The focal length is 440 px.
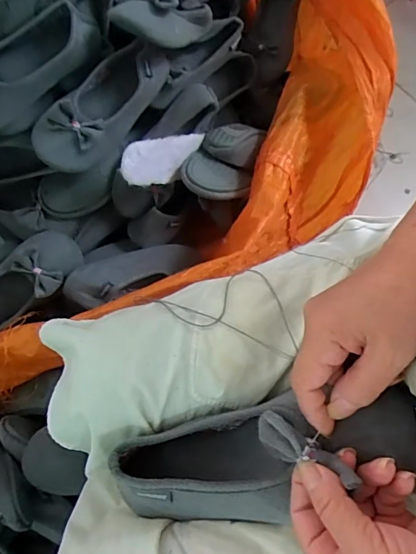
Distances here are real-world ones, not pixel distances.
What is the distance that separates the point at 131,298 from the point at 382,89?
49.5cm

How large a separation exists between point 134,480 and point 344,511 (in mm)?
155

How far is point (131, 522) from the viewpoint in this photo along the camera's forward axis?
354mm

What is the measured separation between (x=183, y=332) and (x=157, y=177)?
1.185 feet

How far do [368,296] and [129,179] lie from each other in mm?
443

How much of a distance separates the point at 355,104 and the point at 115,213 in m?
0.457

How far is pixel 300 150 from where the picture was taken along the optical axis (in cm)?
71.1

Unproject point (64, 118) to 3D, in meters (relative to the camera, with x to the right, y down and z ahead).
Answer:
(-0.193, -0.213, 0.588)

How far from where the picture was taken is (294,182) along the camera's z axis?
704 mm

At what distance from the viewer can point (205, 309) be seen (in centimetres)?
37.5

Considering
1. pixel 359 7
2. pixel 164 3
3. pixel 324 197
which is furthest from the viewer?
pixel 324 197

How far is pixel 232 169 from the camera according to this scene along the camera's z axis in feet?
2.374

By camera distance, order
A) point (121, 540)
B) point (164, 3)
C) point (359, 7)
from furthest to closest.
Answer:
point (359, 7)
point (164, 3)
point (121, 540)

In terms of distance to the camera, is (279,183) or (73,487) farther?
(279,183)

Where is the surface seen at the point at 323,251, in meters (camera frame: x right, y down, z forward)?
(0.107, -0.024, 0.404)

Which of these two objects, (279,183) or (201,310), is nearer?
(201,310)

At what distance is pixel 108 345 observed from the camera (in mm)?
363

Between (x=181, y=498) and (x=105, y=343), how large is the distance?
0.443ft

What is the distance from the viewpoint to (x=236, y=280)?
1.269ft

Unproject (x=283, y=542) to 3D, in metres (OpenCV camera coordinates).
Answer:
(0.056, 0.196, 0.321)

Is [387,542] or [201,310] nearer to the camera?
[387,542]

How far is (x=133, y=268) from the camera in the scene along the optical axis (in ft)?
2.290

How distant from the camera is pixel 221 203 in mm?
737
